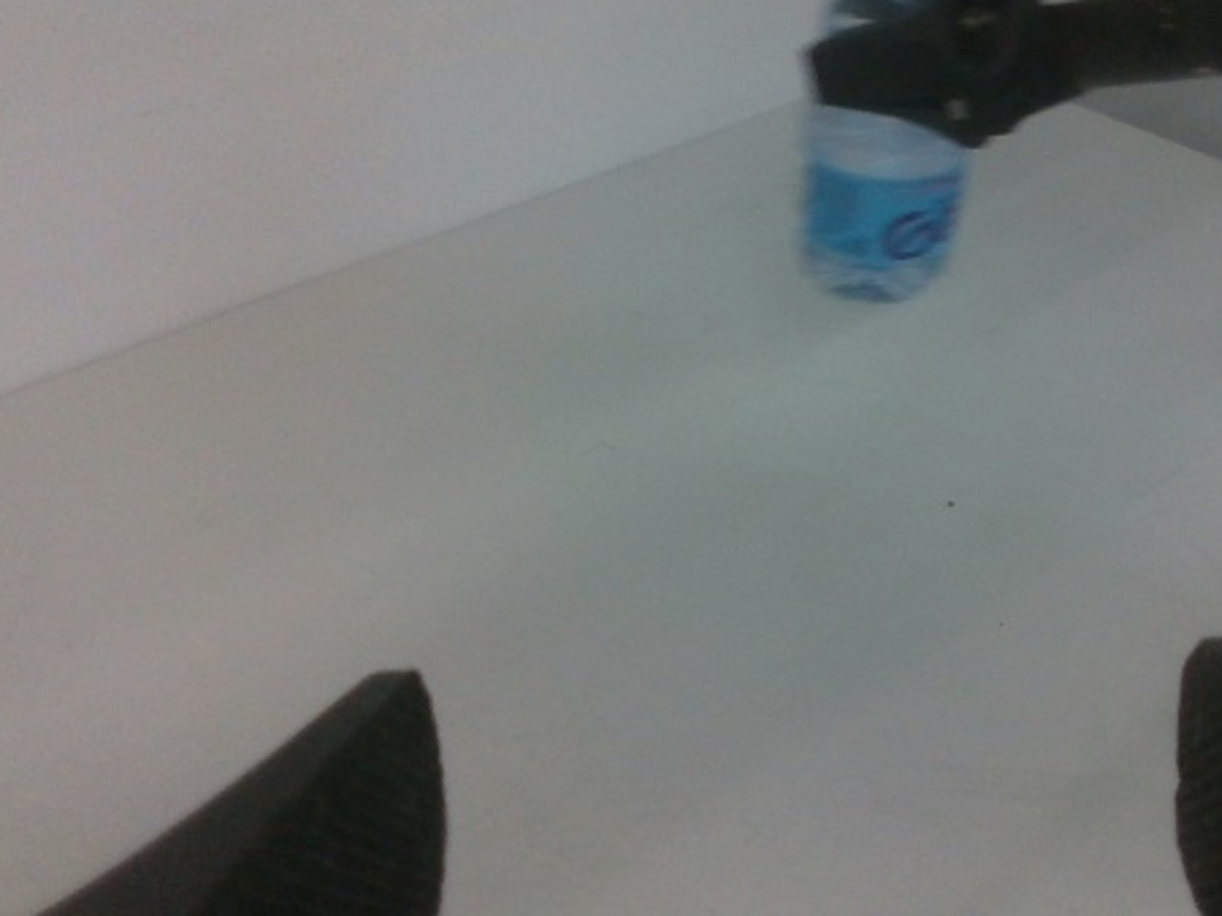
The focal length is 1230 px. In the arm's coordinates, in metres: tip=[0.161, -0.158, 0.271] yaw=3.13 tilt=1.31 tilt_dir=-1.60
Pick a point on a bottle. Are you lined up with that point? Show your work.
Bottle: pixel (881, 207)
Going straight down, the gripper lands: below the picture
Error right in the picture ≈ 0.047 m
Error up in the picture ≈ 0.414 m
Picture right, in the arm's axes = (cos(yaw), sin(yaw)) = (cos(3.13), sin(3.13)) = (-1.000, 0.012)
Picture up, in the arm's axes = (-sin(yaw), cos(yaw)) = (-0.012, -1.000)
Move = error right × picture right + error up × picture up = 0.047 × (-1.000, 0.012) + 0.414 × (-0.012, -1.000) = (-0.052, -0.413) m
Goal = tip + move = (0.161, -0.158) + (-0.052, -0.413) = (0.109, -0.571) m
Length of the move = √((-0.052)² + (-0.413)²) = 0.416 m
Lined up (within 0.02 m)? 0.416 ≥ 0.02, so no
